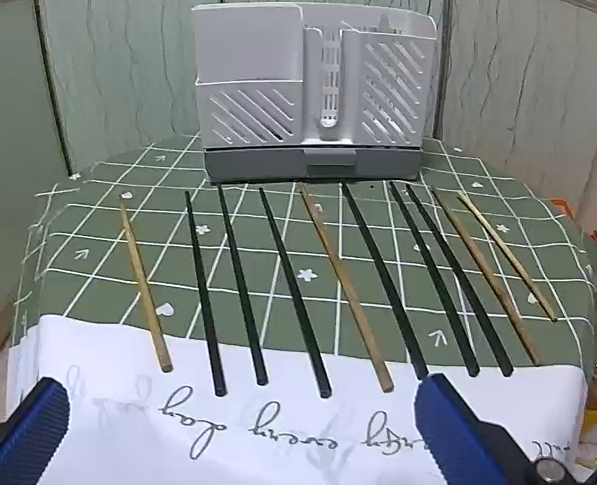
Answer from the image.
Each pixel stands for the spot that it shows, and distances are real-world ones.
From the point at (x=16, y=37) to the point at (x=355, y=168) it is 0.808 meters.
From the point at (x=134, y=54) to the point at (x=411, y=7) it is 0.588 meters.
From the point at (x=406, y=453) to the point at (x=383, y=110) it is 0.329 meters.
Between the point at (x=383, y=110) and the point at (x=406, y=453), the object deeper in the scene is the point at (x=383, y=110).
Comparing the point at (x=16, y=37) and the point at (x=355, y=168), the more distant object is the point at (x=16, y=37).
